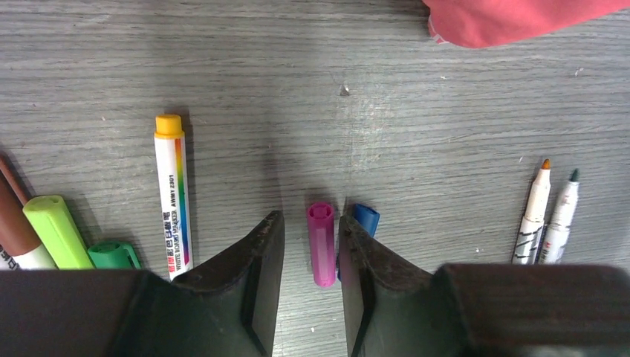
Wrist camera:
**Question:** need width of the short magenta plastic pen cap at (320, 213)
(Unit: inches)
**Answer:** 0.4 inches

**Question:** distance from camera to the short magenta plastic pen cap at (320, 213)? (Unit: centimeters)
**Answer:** 14.6 centimeters

